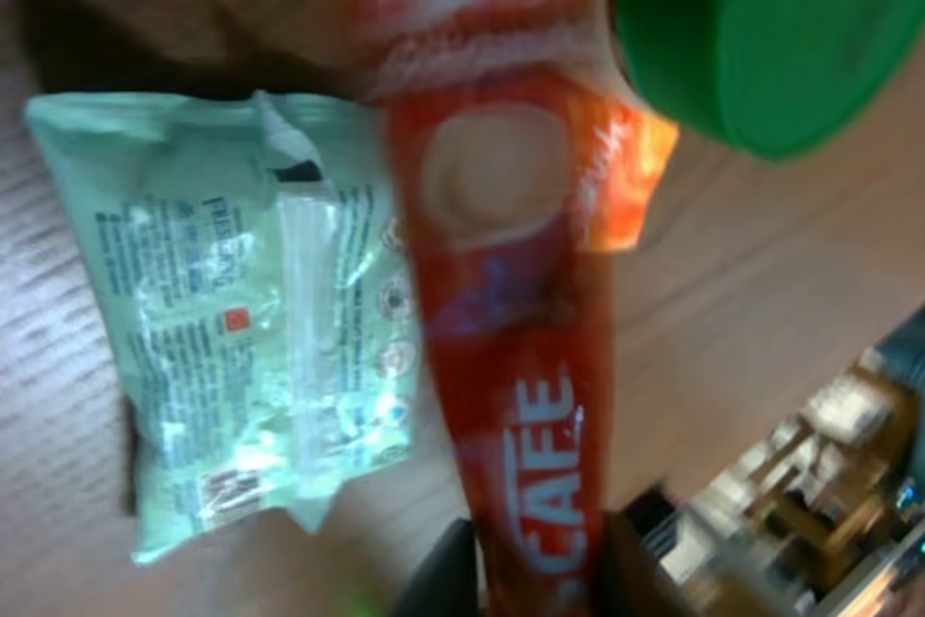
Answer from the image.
[INFO] the pale teal packet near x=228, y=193 side-to-side offset relative to the gripper: 60 mm to the left
[INFO] the pale teal packet distance along gripper axis: 53 mm
